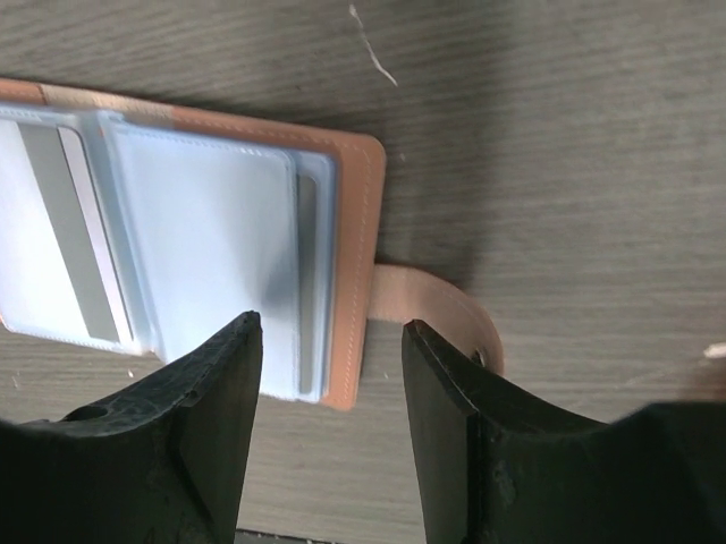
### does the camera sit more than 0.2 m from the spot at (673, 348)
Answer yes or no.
no

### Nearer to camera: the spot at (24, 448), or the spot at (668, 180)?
spot at (24, 448)

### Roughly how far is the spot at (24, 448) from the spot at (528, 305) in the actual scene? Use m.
0.136

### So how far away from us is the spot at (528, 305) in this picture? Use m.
0.151

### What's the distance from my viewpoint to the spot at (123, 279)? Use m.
0.164

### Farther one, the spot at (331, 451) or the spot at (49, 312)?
spot at (331, 451)

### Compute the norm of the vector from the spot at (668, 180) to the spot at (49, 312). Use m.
0.207

